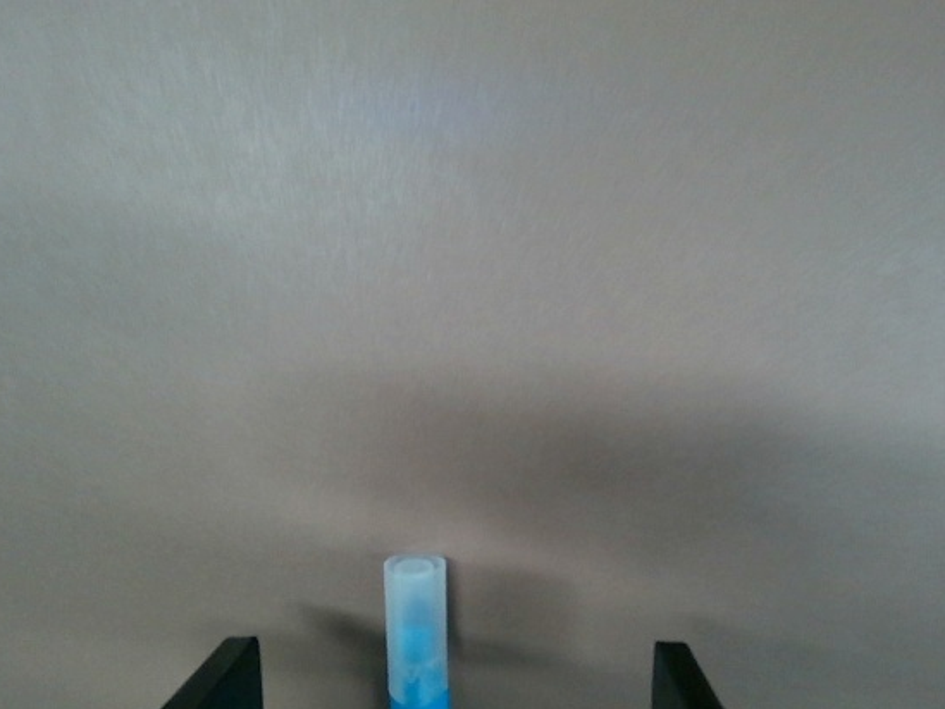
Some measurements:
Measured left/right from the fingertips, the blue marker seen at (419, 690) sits 12 millimeters to the left.
